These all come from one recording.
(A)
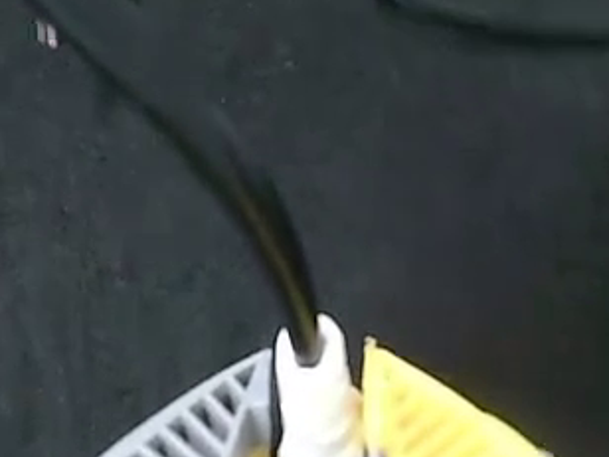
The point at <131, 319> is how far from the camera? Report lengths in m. 0.187 m
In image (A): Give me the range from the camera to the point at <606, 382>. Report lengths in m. 0.186 m
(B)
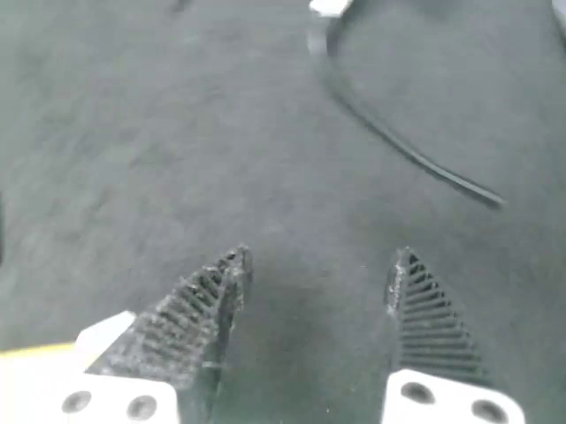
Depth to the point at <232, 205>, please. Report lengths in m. 0.200 m
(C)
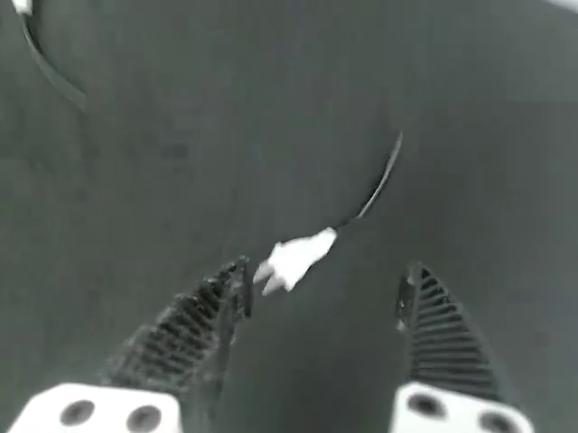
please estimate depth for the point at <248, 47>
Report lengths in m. 0.255 m
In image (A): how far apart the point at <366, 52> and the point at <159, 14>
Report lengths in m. 0.053 m
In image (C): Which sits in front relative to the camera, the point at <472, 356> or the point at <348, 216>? the point at <472, 356>
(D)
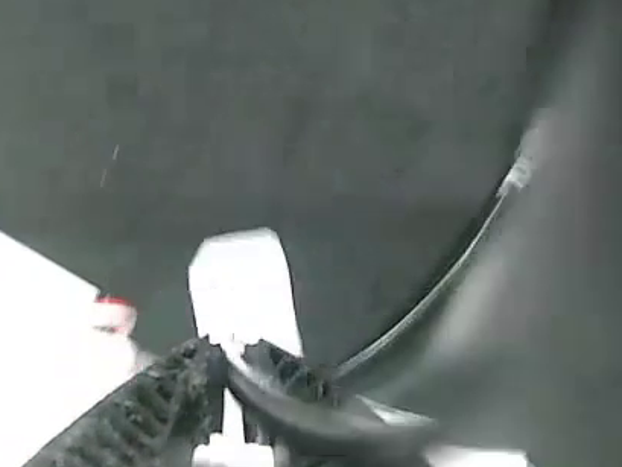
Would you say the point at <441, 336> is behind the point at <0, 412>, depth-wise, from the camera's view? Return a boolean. true
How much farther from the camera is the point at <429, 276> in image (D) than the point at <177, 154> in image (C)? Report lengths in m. 0.069 m
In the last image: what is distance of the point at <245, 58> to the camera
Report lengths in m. 0.310 m
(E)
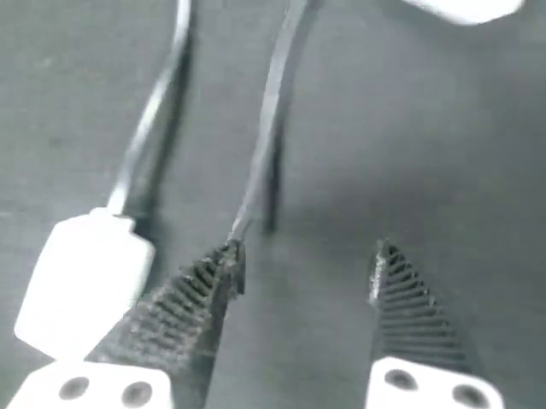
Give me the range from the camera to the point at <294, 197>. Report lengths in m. 0.141 m
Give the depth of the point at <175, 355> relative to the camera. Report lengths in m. 0.083 m
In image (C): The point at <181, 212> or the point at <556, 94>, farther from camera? the point at <556, 94>
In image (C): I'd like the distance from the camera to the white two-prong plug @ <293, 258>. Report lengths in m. 0.269 m
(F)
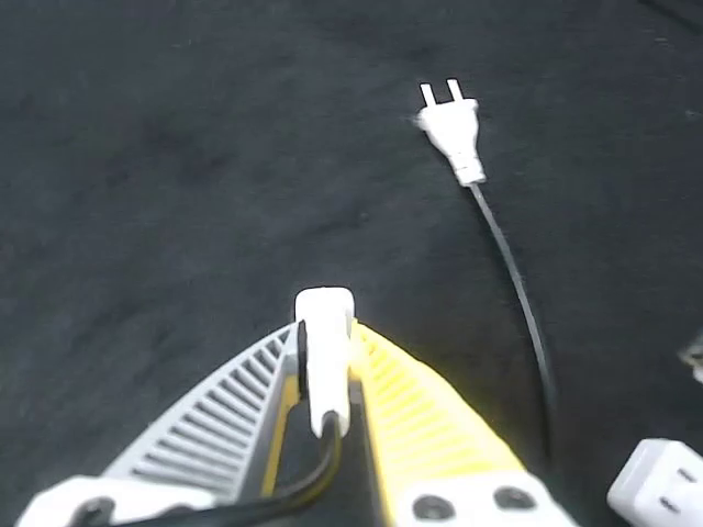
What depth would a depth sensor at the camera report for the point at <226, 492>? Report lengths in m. 0.078 m
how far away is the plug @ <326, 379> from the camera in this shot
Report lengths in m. 0.119 m
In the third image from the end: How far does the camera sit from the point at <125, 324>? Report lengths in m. 0.288 m
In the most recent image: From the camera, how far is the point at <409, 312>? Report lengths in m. 0.207 m
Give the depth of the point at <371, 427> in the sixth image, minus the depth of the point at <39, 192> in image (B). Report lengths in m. -0.106 m
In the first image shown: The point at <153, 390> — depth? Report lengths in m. 0.180 m
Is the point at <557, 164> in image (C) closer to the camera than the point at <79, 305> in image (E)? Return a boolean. false
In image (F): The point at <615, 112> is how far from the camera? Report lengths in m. 0.233 m
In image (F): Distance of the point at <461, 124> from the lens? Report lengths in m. 0.225 m
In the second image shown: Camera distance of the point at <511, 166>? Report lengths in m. 0.192 m
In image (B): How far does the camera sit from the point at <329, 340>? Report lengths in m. 0.203 m
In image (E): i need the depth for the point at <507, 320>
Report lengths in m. 0.139 m
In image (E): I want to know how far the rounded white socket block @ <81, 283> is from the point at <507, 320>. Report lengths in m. 0.152 m
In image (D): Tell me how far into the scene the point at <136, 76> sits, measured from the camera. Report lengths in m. 0.300 m
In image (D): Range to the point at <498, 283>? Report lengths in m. 0.324 m
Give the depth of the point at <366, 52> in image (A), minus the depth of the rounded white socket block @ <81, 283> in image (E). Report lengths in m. 0.085 m
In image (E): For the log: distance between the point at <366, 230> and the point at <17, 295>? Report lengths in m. 0.146 m
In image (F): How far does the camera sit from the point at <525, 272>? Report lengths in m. 0.211 m
